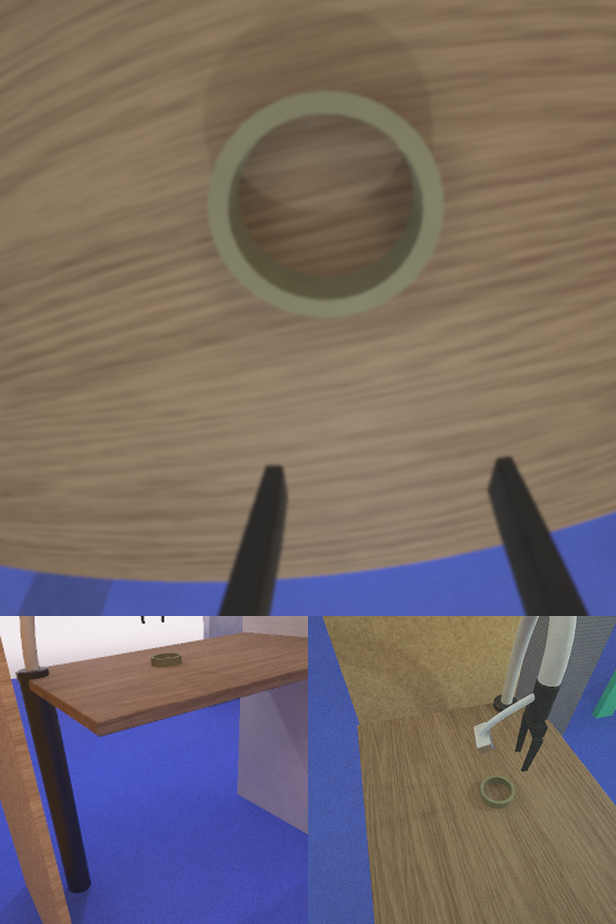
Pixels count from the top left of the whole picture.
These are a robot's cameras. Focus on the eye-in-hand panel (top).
<question>How far is the surface at x=190, y=203 from where the picture was taken? (Unit: cm) Answer in JSON.</question>
<answer>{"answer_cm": 20.1}</answer>
<question>Guess how far the surface at x=208, y=463 is from the lens. (Unit: cm) Answer in JSON.</question>
<answer>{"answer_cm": 27.9}</answer>
<question>Say how far the surface at x=196, y=119 is from the surface at x=190, y=203. (Unit: cm) Answer in JSON.</question>
<answer>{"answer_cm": 3.8}</answer>
<question>Depth to the surface at x=322, y=308, please. (Unit: cm) Answer in JSON.</question>
<answer>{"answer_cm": 19.6}</answer>
<question>What is the true 3D distance from the surface at x=10, y=10 to the surface at x=473, y=475? (Unit: cm) Answer in JSON.</question>
<answer>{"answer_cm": 37.2}</answer>
<question>Which is nearest the camera out of the surface at x=10, y=10 and the surface at x=473, y=475? Answer in JSON.</question>
<answer>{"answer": "surface at x=10, y=10"}</answer>
<question>Please report the distance between the lens and the surface at x=363, y=142. (Unit: cm) Answer in JSON.</question>
<answer>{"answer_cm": 18.5}</answer>
<question>Distance of the surface at x=196, y=119 from the lens? (Unit: cm) Answer in JSON.</question>
<answer>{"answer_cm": 18.3}</answer>
